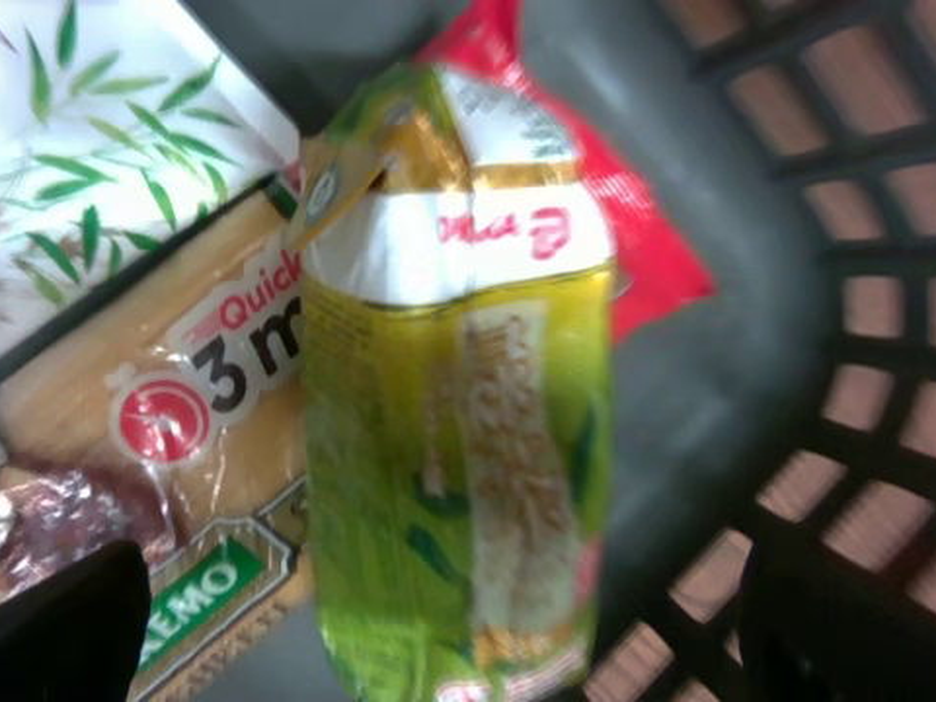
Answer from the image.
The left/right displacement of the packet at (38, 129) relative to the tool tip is 7 centimetres to the left.
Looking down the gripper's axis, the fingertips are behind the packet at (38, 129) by 5 centimetres.
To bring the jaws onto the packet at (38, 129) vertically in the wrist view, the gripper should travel 6 centimetres up.
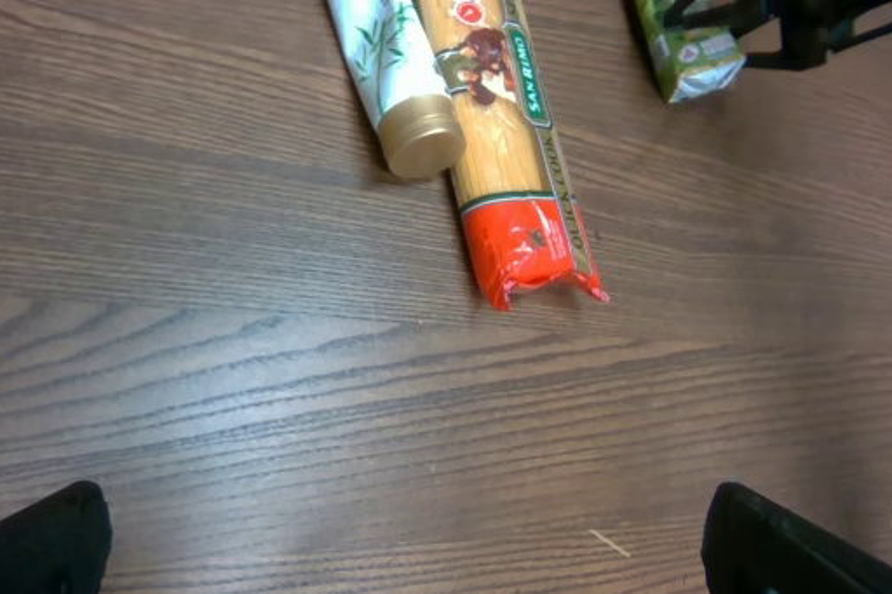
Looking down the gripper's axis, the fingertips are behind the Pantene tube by 30 centimetres.
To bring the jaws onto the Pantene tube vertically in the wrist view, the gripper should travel 7 centimetres up.
